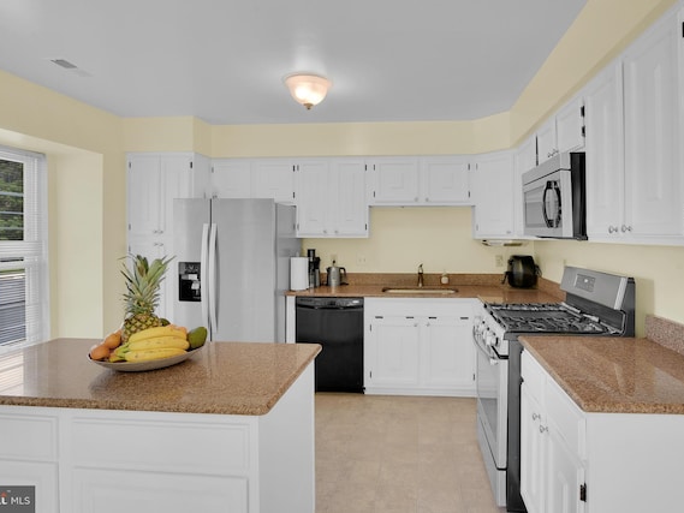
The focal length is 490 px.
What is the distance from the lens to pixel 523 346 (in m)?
2.43

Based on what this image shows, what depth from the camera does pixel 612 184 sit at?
2116mm

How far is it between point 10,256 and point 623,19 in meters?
4.26

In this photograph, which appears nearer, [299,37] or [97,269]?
[299,37]

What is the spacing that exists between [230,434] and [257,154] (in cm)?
368

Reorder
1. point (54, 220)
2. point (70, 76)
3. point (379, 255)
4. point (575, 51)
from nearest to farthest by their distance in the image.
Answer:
point (575, 51) < point (70, 76) < point (54, 220) < point (379, 255)

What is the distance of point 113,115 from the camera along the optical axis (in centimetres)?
442

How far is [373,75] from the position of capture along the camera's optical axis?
3391mm

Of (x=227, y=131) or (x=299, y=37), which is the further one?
(x=227, y=131)

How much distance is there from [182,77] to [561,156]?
2.54 m

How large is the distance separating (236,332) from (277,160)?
5.65 feet

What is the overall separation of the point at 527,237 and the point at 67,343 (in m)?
3.12

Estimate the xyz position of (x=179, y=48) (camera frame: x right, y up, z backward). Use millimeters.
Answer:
(-968, 1240, -2927)

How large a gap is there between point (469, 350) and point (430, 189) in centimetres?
152

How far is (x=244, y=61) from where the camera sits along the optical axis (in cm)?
315

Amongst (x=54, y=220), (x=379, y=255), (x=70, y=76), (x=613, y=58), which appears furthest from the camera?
(x=379, y=255)

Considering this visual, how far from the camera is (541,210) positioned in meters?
2.84

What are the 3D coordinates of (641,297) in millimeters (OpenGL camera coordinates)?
(1497, -204, -2482)

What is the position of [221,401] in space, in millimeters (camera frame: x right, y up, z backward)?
(-370, -447, -1511)

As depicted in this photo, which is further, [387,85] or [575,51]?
[387,85]

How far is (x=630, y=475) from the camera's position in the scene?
1.52 metres

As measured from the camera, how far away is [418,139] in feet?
15.4

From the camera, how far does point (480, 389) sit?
10.7 feet
